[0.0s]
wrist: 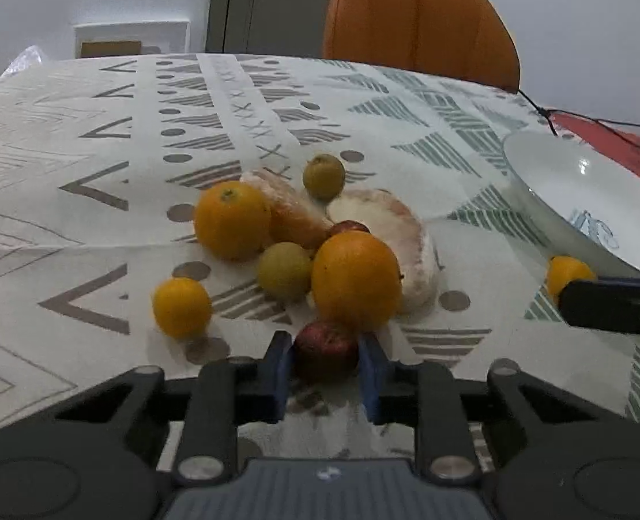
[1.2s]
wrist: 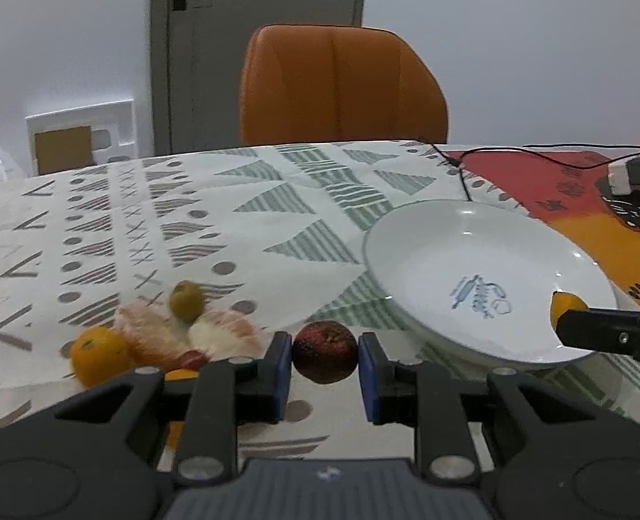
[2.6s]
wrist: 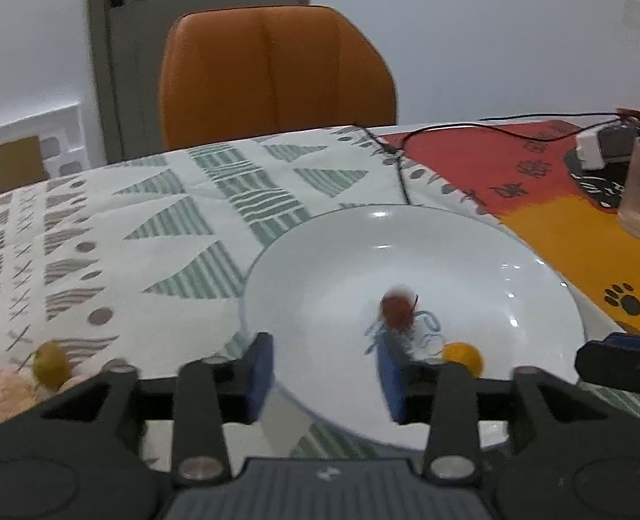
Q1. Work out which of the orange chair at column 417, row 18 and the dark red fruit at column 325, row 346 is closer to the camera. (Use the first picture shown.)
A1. the dark red fruit

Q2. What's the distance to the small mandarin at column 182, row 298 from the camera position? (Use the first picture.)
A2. 16cm

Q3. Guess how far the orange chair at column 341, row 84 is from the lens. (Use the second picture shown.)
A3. 85cm

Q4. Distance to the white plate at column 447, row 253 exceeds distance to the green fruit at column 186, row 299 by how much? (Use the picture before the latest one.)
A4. 9cm

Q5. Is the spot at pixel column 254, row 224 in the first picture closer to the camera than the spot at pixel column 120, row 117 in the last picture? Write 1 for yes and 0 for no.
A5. 1

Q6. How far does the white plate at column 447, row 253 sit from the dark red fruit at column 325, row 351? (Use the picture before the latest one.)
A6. 26cm

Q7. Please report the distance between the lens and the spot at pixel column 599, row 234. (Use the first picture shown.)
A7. 30cm

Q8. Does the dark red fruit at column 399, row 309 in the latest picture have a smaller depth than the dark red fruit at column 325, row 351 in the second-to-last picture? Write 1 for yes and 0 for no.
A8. 0

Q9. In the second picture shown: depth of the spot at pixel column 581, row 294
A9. 31cm

